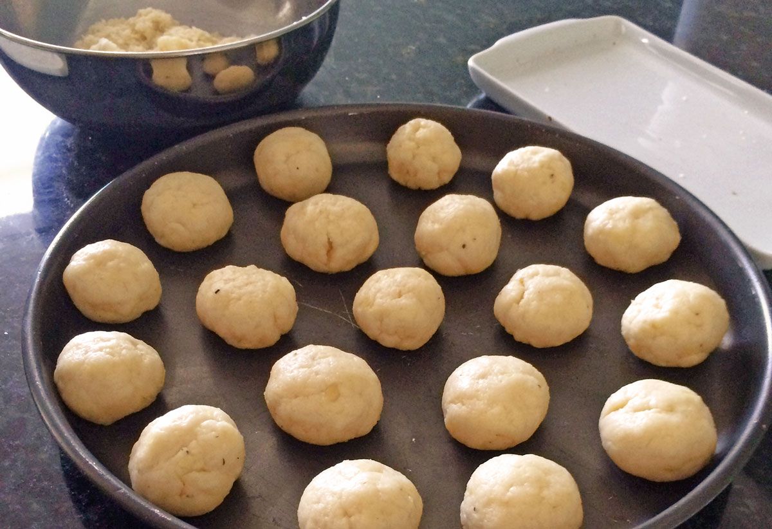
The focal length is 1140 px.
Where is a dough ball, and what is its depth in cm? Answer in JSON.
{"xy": [657, 430], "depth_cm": 43.1}
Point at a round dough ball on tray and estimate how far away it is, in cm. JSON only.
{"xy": [324, 394], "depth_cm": 44.4}
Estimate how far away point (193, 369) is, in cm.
47.3
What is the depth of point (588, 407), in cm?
46.5
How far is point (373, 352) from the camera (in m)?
0.486
